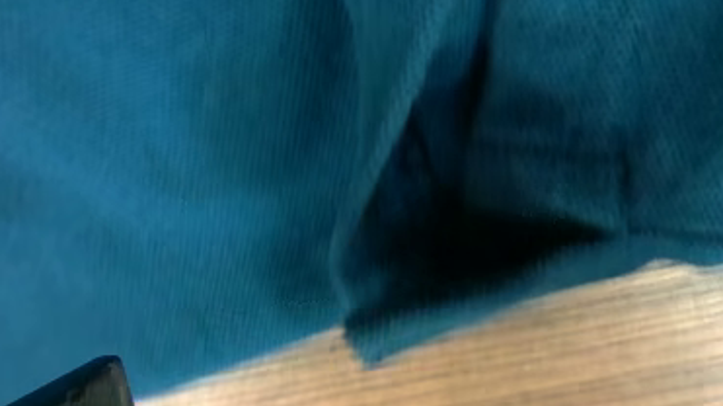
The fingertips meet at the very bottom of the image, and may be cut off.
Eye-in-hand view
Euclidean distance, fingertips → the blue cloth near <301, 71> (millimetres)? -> I'd put it at 57 millimetres.
